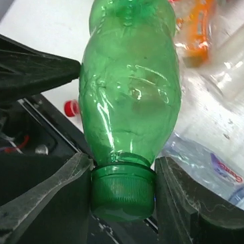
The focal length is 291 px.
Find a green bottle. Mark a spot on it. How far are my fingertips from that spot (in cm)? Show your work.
Where the fingertips would meet: at (123, 158), depth ≈ 14.9 cm
Green bottle: at (128, 83), depth ≈ 14.4 cm
Ahead = object depth - fingertip depth = 14.4 - 14.9 = -0.5 cm
Right of the fingertips ≈ 0.3 cm
Down from the fingertips ≈ -3.8 cm
Total distance = sqrt(ahead^2 + right^2 + down^2) = sqrt((-0.5)^2 + 0.3^2 + (-3.8)^2) = 3.8 cm
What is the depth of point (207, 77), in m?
0.47
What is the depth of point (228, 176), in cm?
42.3
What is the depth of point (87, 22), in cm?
61.0
